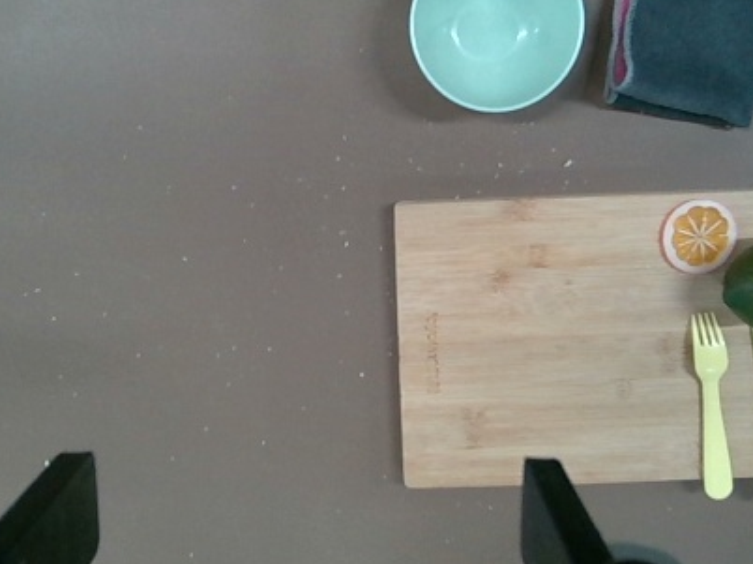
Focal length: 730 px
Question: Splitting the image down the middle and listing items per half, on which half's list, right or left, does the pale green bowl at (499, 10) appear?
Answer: right

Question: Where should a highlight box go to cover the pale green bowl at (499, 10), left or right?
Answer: right

